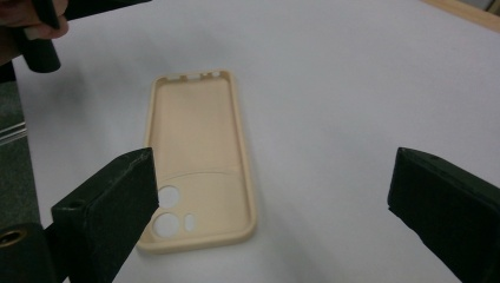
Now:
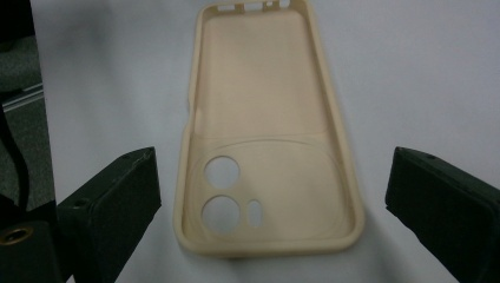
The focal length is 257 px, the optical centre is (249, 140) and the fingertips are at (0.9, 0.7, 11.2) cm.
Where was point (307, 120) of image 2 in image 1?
[226, 157]
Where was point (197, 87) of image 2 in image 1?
[150, 137]
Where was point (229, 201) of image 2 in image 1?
[172, 216]
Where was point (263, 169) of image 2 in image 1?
[196, 192]
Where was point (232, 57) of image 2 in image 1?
[177, 114]
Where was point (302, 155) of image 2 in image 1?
[222, 181]
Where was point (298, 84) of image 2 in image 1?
[222, 132]
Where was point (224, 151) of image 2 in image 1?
[169, 182]
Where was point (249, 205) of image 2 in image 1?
[186, 217]
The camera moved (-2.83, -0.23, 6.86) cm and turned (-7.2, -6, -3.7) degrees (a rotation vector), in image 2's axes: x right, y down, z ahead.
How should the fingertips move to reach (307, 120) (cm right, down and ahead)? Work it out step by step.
In image 1: (226, 157)
Lens distortion: small
Without the rotation = (226, 157) rotated by (7.2, 6, 3.7) degrees = (253, 124)
Disparity in x = 253 - 307 = -54 px
Pixels from centre = 253 - 249 = 4 px
Depth = (focal length * move right - pixels from centre * move ahead) / disparity = (257 * (-2.83) - 4 * 6.86) / (-54) = (-727.31 - 27.44) / (-54) = -754.75 / (-54) = 14.0 cm
Right of the camera = (x - centre x) * depth / focal length = (307 - 249) * 14.0 / 257 = 3.2 cm
Down from the camera = (y - centre y) * depth / focal length = (120 - 140) * 14.0 / 257 = -1.1 cm
Offset = (right, down, depth) - fingertips = (3.2, -1.1, 14.0) - (0.9, 0.7, 11.2) = (2.3, -1.8, 2.8) cm
Would the fingertips close on that exact spot? no
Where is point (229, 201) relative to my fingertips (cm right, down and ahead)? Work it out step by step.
In image 1: (172, 216)
Lens distortion: small
Without the rotation = (172, 216) rotated by (7.2, 6, 3.7) degrees = (199, 177)
Disparity in x = 199 - 229 = -30 px
Pixels from centre = 199 - 249 = -50 px
Depth = (focal length * move right - pixels from centre * move ahead) / disparity = (257 * (-2.83) - (-50) * 6.86) / (-30) = (-727.31 - (-343)) / (-30) = -384.31 / (-30) = 12.8 cm
Right of the camera = (x - centre x) * depth / focal length = (229 - 249) * 12.8 / 257 = -1.0 cm
Down from the camera = (y - centre y) * depth / focal length = (201 - 140) * 12.8 / 257 = 3.0 cm
Offset = (right, down, depth) - fingertips = (-1.0, 3.0, 12.8) - (0.9, 0.7, 11.2) = (-1.9, 2.3, 1.6) cm
Would the fingertips close on that exact spot? no
